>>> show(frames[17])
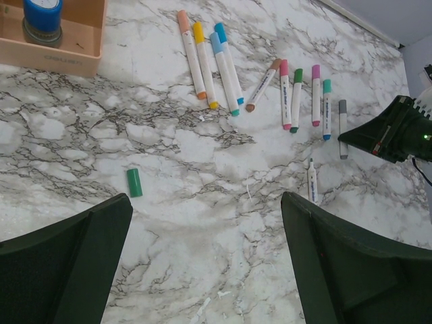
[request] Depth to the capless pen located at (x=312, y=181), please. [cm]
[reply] The camera is 43.3 cm from the capless pen located at (x=312, y=181).
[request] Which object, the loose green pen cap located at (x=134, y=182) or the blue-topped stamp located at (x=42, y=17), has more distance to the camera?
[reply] Looks like the loose green pen cap.
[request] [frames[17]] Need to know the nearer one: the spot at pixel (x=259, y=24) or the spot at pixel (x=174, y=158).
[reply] That's the spot at pixel (x=174, y=158).
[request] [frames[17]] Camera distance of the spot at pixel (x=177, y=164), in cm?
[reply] Estimated at 32.2 cm.
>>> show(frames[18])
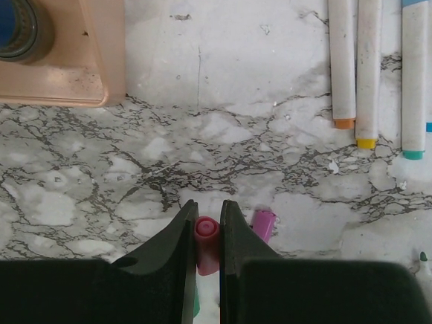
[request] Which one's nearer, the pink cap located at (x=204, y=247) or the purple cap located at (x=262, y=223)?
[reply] The pink cap is in front.
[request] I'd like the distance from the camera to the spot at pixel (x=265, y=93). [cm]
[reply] I'd estimate 17.1 cm.
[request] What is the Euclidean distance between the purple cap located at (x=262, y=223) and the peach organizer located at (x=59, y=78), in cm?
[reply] approx 14.0 cm
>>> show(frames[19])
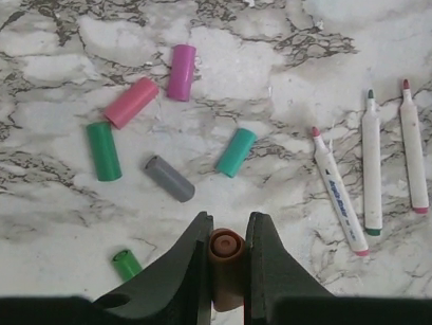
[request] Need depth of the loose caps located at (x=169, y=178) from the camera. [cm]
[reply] Looks like 23.7 cm.
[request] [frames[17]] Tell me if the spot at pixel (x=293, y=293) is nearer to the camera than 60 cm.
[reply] Yes
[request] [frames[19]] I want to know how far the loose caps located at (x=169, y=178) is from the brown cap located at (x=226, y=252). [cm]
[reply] About 12.4 cm apart.
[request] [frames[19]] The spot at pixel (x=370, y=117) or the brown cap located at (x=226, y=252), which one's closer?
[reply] The brown cap located at (x=226, y=252).
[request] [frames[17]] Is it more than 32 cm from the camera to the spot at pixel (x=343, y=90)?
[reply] Yes
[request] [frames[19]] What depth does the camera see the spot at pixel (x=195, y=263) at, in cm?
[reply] Around 9.7 cm.
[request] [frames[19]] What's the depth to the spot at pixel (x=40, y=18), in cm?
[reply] That's 20.9 cm.
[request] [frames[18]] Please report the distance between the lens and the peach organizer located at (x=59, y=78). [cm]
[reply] I'd estimate 15.5 cm.
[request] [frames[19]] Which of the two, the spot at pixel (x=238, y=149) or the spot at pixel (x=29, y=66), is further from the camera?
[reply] That would be the spot at pixel (x=238, y=149).
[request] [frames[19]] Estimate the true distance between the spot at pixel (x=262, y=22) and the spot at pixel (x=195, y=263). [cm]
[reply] roughly 19.7 cm
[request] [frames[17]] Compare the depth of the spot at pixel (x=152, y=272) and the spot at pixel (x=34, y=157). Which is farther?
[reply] That's the spot at pixel (x=152, y=272).
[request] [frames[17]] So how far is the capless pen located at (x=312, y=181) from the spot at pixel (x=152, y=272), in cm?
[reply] About 28.5 cm, straight-line.
